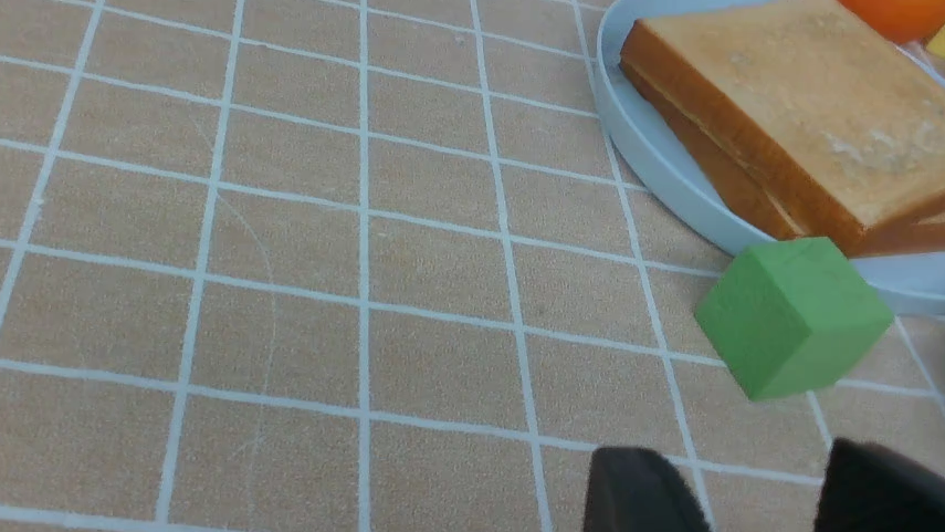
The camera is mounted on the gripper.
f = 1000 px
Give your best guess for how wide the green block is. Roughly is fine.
~5 centimeters
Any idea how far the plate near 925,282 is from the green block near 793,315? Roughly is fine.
~12 centimeters
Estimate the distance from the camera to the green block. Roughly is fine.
~29 centimeters
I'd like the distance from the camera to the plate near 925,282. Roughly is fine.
~37 centimeters
